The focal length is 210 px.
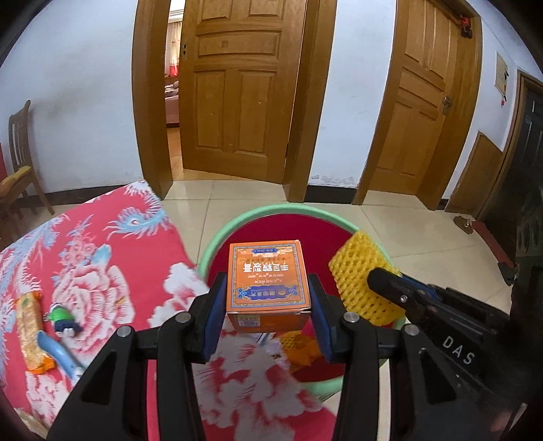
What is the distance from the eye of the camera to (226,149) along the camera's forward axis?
53.07 inches

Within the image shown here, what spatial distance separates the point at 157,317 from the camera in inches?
5.69

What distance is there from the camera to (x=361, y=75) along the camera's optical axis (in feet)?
2.624

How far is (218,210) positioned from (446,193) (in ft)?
6.439

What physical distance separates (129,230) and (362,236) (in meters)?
0.260

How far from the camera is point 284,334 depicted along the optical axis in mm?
371

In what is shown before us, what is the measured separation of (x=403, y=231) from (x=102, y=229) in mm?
1495

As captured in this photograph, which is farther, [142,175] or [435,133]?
[435,133]

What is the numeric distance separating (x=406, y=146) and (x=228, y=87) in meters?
1.370

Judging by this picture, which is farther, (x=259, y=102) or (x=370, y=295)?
(x=259, y=102)

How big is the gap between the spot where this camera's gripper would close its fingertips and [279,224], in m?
0.177

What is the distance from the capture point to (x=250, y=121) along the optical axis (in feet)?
3.948

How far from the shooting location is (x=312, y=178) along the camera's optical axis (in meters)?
1.204

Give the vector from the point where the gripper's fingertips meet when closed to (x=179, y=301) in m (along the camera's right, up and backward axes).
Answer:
(-0.078, -0.032, -0.030)

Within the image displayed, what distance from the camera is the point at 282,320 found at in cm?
10.4

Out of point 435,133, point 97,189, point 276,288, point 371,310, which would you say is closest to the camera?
point 276,288

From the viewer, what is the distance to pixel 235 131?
126.1 cm

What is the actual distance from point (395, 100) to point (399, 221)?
0.821 m

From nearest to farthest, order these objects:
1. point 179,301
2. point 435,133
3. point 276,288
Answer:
1. point 276,288
2. point 179,301
3. point 435,133

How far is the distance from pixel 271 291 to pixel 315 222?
21.5 centimetres

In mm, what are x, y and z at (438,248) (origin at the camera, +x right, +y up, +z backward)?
(1199, -170, -1104)

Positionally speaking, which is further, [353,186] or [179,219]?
[353,186]

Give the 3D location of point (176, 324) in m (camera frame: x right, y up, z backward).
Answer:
(-0.037, -0.039, -0.070)

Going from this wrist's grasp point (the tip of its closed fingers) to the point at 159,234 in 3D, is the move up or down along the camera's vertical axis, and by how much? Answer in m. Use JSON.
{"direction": "up", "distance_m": 0.023}

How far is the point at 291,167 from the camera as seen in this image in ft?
4.015

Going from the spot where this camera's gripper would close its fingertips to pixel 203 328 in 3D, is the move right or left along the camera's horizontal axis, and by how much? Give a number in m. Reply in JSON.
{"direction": "left", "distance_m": 0.025}

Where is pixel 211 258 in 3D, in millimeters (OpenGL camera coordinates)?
(-67, -40, -235)
